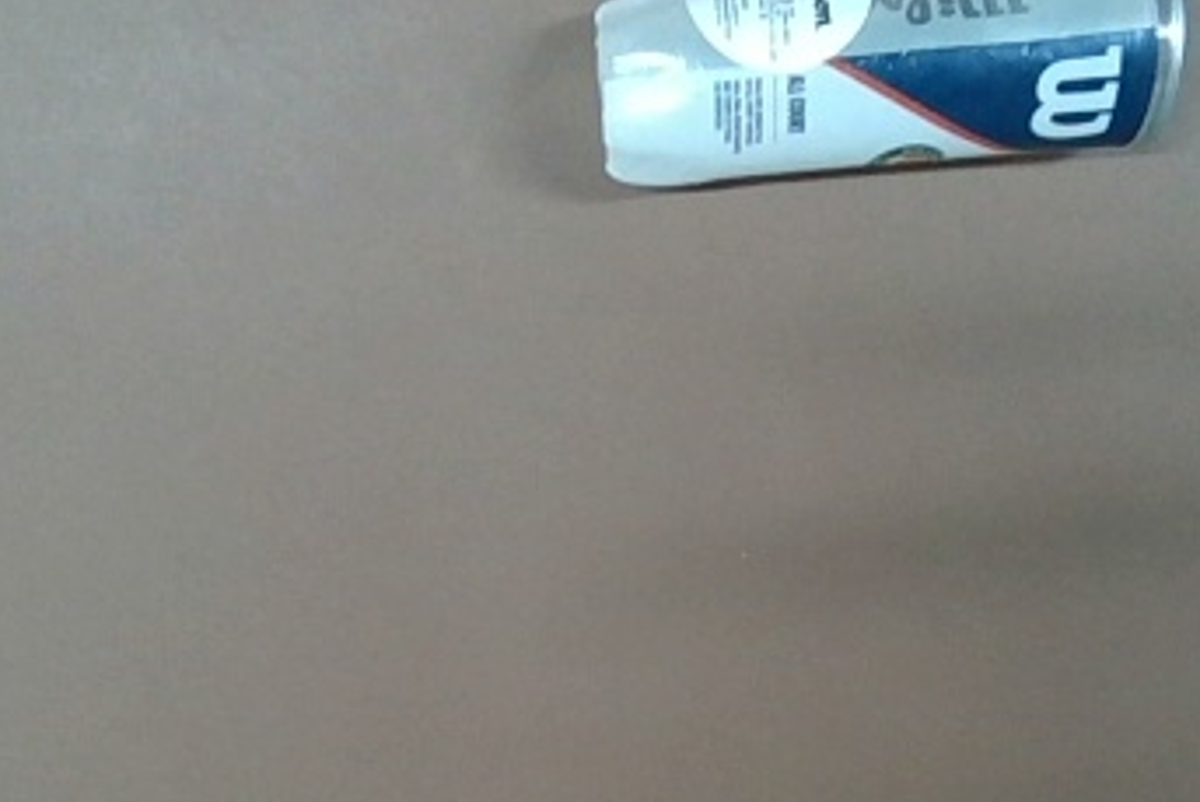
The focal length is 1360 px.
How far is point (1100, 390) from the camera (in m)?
0.599
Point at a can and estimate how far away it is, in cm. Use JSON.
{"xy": [1023, 54], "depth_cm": 49.7}
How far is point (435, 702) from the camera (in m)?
0.642
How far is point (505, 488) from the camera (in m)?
0.616
